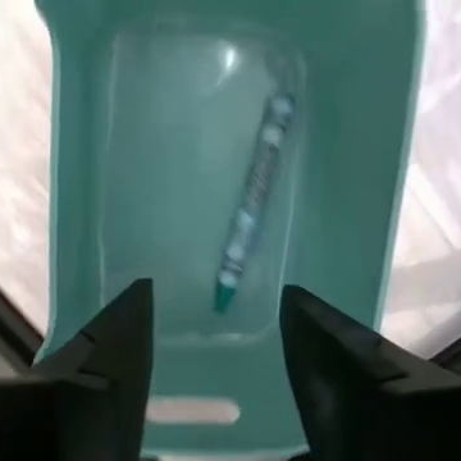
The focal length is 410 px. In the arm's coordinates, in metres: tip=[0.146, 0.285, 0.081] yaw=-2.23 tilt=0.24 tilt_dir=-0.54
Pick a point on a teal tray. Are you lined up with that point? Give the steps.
Teal tray: pixel (382, 192)
Where the gripper would land: (213, 256)
Gap right in the picture ≈ 0.050 m
Gap up in the picture ≈ 0.029 m
Picture right, in the arm's axes = (cos(yaw), sin(yaw)) = (cos(-2.23), sin(-2.23)) = (-0.612, -0.790)
Picture up, in the arm's axes = (-sin(yaw), cos(yaw)) = (0.790, -0.612)
Move = gap right * picture right + gap up * picture up = 0.050 * (-0.612, -0.790) + 0.029 * (0.790, -0.612) = (-0.008, -0.057) m
New position = tip + move = (0.146, 0.285) + (-0.008, -0.057) = (0.138, 0.228) m
Distance to move = sqrt((-0.008)^2 + (-0.057)^2) = 0.058 m
Lined up (within 0.02 m)? 0.058 >= 0.02, so no
